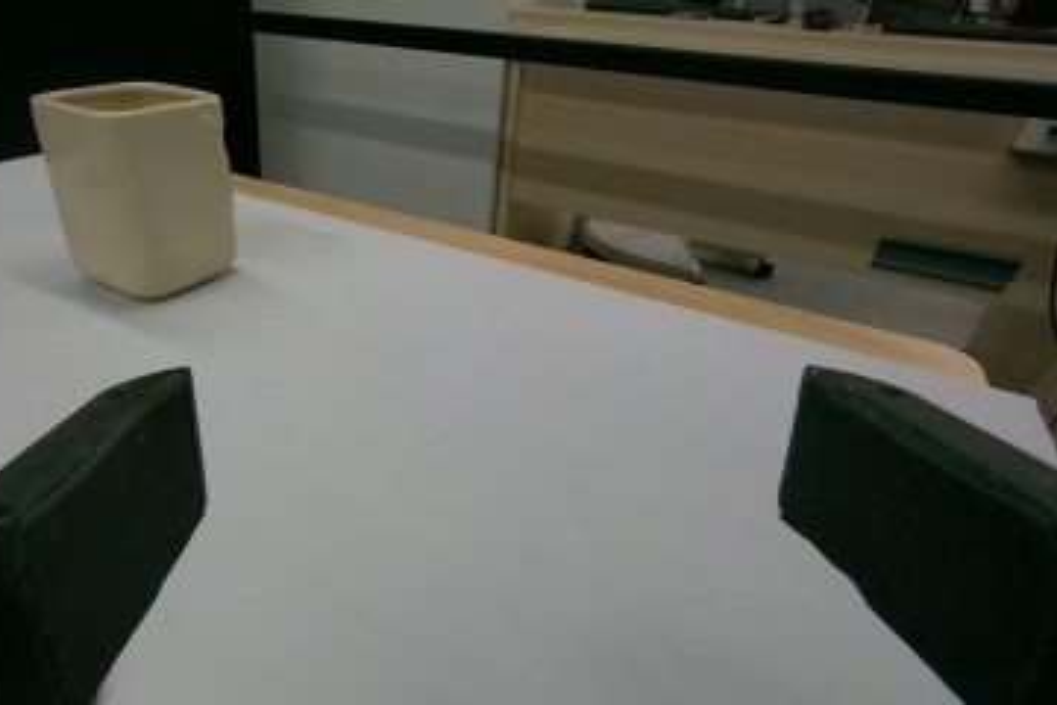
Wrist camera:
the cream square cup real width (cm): 9.7
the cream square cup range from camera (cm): 32.5
